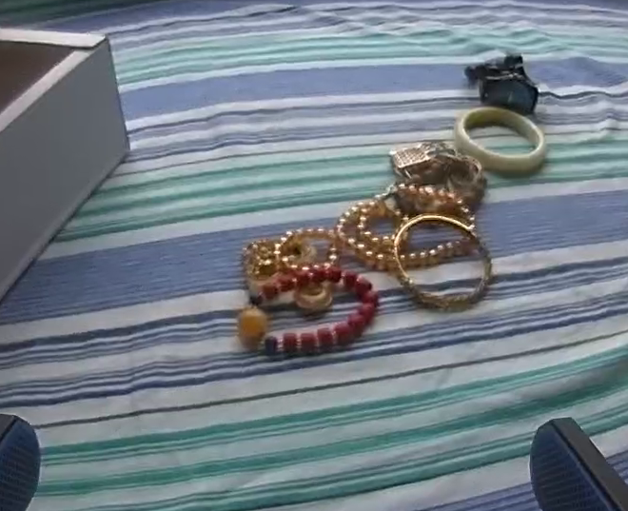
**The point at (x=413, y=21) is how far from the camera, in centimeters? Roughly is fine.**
Approximately 61 cm.

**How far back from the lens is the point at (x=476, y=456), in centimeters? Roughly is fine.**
I'd estimate 28 cm.

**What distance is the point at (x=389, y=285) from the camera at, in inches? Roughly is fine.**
14 in or so.

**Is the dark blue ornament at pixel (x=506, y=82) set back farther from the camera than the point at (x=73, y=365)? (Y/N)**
Y

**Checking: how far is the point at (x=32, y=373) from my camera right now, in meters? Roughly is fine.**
Somewhere near 0.30 m.

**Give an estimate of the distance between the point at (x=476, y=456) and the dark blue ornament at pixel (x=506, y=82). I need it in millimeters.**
approx 323 mm

